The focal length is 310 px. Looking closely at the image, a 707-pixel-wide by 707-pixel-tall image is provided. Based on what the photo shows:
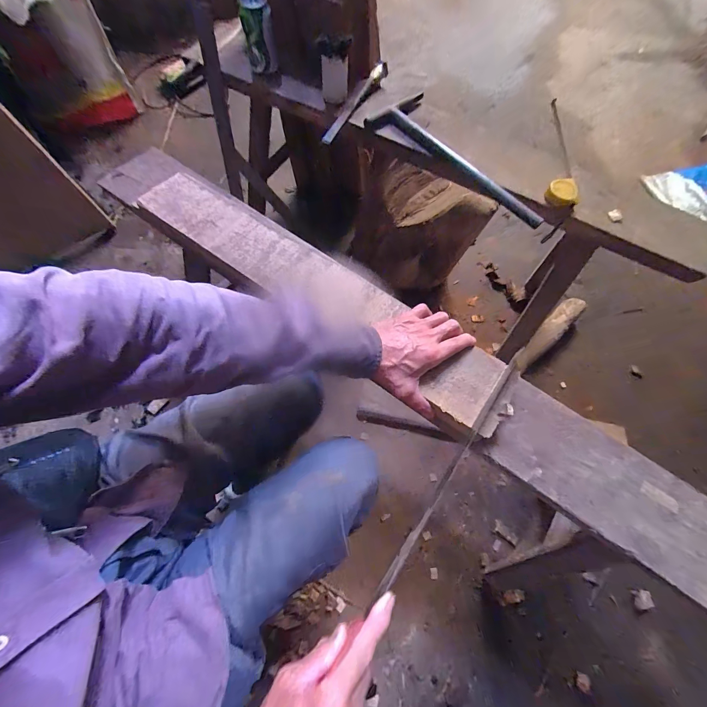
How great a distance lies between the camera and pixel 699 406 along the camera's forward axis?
0.96 meters

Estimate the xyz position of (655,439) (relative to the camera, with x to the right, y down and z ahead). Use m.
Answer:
(0.930, 0.266, 0.963)

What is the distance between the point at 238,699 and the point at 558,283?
3.018ft

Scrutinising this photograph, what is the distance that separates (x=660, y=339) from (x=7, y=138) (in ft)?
6.31

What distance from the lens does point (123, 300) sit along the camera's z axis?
0.25 meters

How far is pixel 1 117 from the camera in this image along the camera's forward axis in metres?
0.71

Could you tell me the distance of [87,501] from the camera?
361 millimetres

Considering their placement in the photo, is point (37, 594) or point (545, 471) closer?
point (37, 594)

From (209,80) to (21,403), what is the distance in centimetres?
87.1

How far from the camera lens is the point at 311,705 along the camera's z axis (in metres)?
0.26

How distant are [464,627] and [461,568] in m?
0.11

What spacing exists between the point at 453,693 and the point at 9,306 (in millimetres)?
999

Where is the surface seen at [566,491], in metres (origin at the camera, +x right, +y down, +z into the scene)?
(0.276, 0.179, 0.406)

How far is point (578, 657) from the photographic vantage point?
705mm

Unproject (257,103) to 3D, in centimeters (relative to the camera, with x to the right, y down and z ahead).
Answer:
(-23.8, -61.8, 77.4)

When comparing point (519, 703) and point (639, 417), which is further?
point (639, 417)

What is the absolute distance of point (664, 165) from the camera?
58.32 inches

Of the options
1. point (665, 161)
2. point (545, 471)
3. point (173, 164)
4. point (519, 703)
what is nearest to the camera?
point (545, 471)

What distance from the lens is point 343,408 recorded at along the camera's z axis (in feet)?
2.91

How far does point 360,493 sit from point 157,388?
9.85 inches

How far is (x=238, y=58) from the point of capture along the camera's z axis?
2.483 feet

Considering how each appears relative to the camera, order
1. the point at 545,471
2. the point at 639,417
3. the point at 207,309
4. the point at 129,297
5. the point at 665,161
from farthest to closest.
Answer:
the point at 665,161 > the point at 639,417 > the point at 545,471 > the point at 207,309 > the point at 129,297

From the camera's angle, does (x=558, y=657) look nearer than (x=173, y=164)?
No
